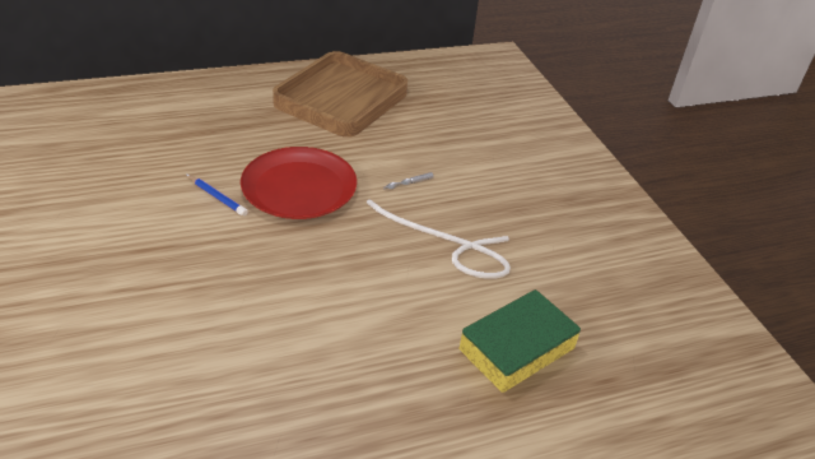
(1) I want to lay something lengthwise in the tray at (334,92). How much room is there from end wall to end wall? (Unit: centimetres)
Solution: 15.4
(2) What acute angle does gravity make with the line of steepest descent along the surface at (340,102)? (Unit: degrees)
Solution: 90
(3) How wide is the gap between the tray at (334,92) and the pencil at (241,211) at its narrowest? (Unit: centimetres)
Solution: 19.6
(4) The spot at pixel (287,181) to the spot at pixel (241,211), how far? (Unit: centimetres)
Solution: 8.6
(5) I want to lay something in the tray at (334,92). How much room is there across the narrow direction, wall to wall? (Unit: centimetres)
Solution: 13.5
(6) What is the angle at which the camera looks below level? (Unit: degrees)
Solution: 41
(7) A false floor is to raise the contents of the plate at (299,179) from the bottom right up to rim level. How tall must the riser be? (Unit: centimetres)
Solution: 1.2
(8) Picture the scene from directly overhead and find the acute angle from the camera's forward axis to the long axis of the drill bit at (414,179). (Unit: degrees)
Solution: 58
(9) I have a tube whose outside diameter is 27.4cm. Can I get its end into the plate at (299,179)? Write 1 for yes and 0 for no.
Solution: 0
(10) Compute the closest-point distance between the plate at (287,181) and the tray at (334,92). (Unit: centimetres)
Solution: 6.0
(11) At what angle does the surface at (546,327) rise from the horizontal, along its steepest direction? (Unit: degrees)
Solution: 0
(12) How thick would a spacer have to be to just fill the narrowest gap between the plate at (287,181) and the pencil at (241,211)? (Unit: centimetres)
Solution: 0.9
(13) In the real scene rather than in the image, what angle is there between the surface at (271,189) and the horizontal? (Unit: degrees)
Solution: 0
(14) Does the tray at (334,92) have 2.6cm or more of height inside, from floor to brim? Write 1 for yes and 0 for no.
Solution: 0
